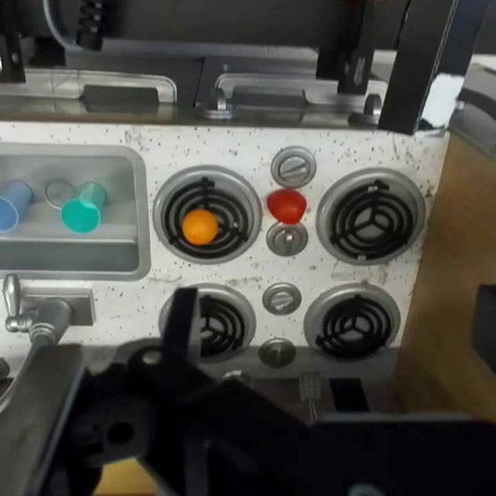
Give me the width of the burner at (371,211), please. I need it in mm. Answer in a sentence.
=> The burner at (371,211) is approximately 129mm in width.
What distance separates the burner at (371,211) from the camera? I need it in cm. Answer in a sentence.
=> Along the camera's viewing axis, the burner at (371,211) is 62.1cm out.
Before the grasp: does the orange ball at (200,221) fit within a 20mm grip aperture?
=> No.
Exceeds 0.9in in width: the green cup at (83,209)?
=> Yes.
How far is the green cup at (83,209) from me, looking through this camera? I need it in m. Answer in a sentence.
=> Looking through the camera, the green cup at (83,209) is about 0.632m away.
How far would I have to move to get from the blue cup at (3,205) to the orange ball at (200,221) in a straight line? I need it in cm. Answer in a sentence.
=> From the blue cup at (3,205) to the orange ball at (200,221) it is 24.8cm.
